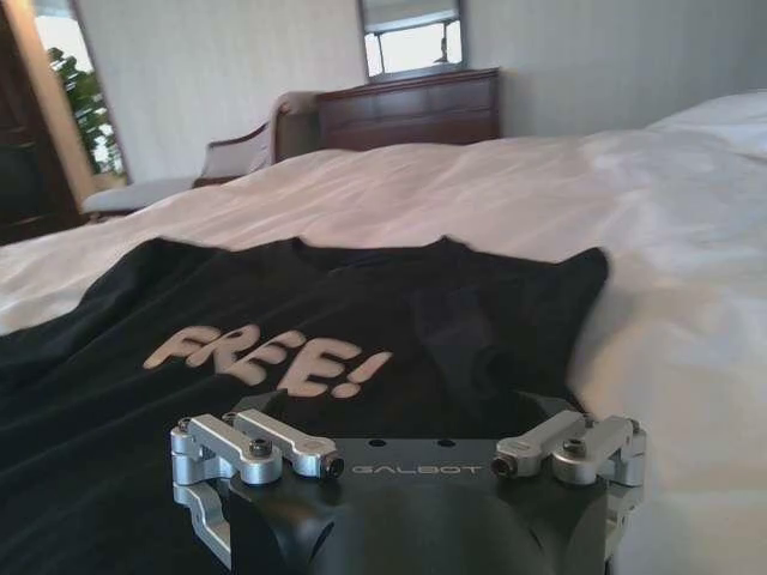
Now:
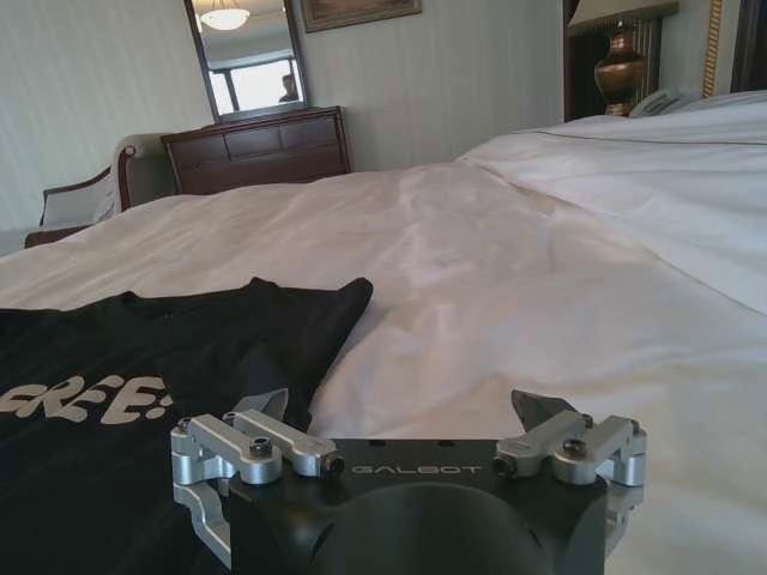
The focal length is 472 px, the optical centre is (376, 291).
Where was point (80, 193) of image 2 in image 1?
[239, 147]
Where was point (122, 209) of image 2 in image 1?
[276, 161]
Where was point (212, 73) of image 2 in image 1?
[367, 35]
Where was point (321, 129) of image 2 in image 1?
[474, 93]
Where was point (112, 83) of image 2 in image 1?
[275, 42]
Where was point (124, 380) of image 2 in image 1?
[304, 339]
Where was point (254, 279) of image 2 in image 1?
[443, 238]
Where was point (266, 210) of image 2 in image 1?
[430, 167]
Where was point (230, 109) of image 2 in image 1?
[379, 71]
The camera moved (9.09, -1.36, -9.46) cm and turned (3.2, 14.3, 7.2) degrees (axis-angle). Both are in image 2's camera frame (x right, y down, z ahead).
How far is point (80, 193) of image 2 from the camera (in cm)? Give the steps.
Match in image 1: (239, 147)
Lens distortion: small
With the camera's turn undone = (239, 147) rotated by (-3.2, -14.3, -7.2) degrees = (84, 188)
Disparity in y = 188 - 193 = -5 px, too small to triangulate
Depth ≈ 341.0 cm
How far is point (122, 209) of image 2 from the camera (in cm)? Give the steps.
Match in image 1: (276, 161)
Lens distortion: small
With the camera's turn undone = (276, 161) rotated by (-3.2, -14.3, -7.2) degrees = (130, 201)
Disparity in x = 130 - 122 = 8 px, too small to triangulate
Depth ≈ 285.3 cm
